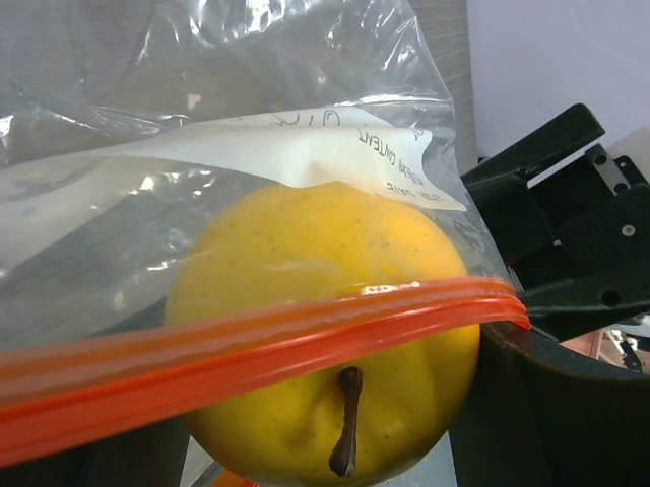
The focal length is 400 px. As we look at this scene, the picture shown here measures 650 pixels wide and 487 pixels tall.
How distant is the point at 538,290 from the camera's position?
7.83 inches

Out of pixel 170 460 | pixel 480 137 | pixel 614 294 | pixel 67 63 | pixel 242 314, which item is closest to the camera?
pixel 242 314

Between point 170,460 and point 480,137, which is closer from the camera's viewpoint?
point 170,460

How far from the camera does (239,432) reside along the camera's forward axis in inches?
3.27

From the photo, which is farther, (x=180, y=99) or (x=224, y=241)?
(x=180, y=99)

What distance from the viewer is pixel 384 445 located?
8.7 cm

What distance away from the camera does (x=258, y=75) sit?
24.5 cm

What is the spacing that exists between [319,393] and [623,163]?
23.0cm

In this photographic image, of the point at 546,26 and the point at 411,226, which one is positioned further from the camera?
the point at 546,26

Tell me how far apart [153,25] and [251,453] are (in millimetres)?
192

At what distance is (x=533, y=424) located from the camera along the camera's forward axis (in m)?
0.073

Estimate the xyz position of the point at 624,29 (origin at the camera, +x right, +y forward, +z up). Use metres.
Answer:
(0.396, 0.522, 0.285)

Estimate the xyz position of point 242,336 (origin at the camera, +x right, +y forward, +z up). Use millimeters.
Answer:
(-16, 78, -18)

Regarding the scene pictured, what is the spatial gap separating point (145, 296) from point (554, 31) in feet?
2.119

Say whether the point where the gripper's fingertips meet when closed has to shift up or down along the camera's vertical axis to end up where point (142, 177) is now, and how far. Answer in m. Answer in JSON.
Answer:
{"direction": "up", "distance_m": 0.049}

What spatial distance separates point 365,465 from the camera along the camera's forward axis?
8.6 centimetres

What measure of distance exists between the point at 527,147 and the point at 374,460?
201 millimetres

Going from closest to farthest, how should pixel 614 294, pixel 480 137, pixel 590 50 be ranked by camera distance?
1. pixel 614 294
2. pixel 590 50
3. pixel 480 137

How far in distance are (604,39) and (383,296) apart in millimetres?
651

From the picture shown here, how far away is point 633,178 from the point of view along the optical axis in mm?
213

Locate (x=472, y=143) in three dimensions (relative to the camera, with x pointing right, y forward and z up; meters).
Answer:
(0.229, 0.617, 0.158)

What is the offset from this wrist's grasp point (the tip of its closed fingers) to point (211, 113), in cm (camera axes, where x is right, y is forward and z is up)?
(-6.0, 6.8, 8.9)

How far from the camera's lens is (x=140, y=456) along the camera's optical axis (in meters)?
0.090

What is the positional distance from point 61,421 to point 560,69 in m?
0.706

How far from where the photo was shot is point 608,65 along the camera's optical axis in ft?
1.794

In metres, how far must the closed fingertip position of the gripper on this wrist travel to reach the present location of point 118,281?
0.100

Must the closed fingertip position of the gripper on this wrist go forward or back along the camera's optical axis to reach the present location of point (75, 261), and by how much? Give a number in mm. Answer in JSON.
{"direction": "forward", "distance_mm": 21}
